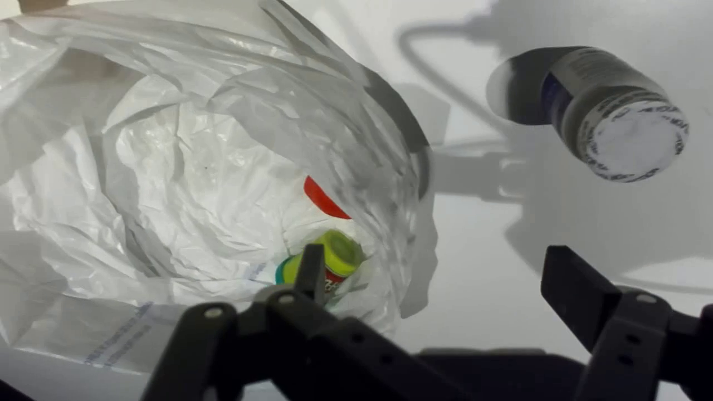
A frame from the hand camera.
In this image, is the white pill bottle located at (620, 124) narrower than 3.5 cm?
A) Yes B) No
B) No
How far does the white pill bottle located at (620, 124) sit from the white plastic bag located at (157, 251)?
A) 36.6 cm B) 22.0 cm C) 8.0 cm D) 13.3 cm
A) 36.6 cm
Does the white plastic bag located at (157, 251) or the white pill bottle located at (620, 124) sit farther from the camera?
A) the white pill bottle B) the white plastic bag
B) the white plastic bag
